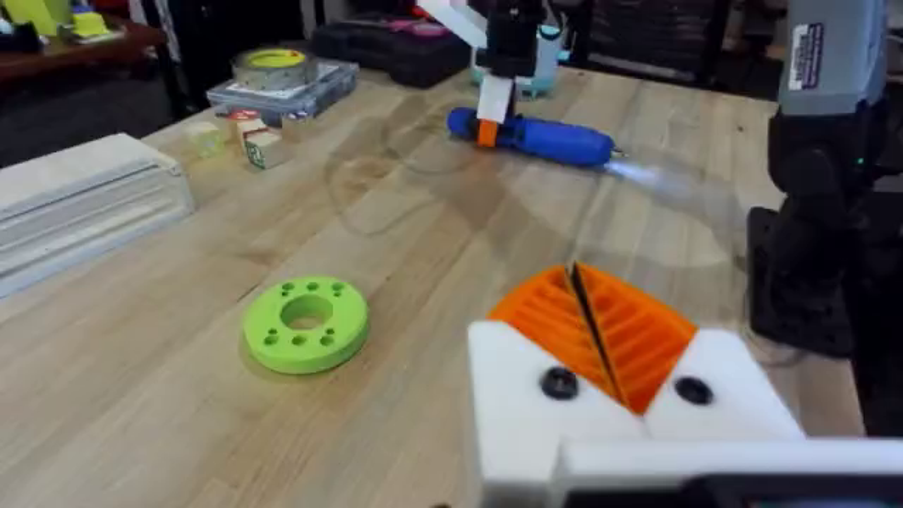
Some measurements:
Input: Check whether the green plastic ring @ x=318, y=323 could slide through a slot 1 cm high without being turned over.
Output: No.
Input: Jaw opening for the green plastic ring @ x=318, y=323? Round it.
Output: I'd estimate 9 cm.
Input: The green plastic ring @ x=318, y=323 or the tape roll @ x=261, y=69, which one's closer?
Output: I'd say the green plastic ring.
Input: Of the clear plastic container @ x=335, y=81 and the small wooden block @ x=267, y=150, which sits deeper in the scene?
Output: I'd go with the clear plastic container.
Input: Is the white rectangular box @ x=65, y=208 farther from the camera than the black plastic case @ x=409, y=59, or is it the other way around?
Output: Looks like the black plastic case.
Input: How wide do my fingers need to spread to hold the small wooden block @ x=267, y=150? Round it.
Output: Probably around 5 cm.
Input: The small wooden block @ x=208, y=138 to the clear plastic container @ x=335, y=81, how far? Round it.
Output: 21 cm
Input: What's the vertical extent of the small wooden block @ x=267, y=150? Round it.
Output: I'd say 3 cm.
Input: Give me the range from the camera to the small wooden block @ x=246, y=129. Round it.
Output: 60 cm.
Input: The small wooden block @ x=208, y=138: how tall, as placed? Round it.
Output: Its top is 3 cm up.
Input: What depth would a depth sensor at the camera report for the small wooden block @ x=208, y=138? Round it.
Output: Maybe 60 cm.
